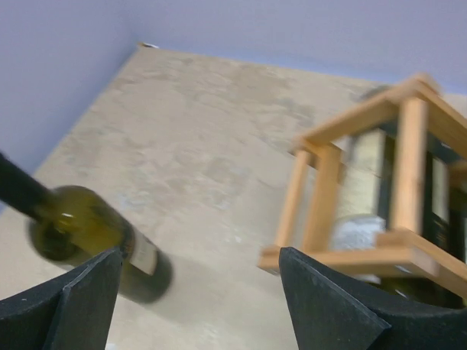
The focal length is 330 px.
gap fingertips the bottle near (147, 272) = 249mm.
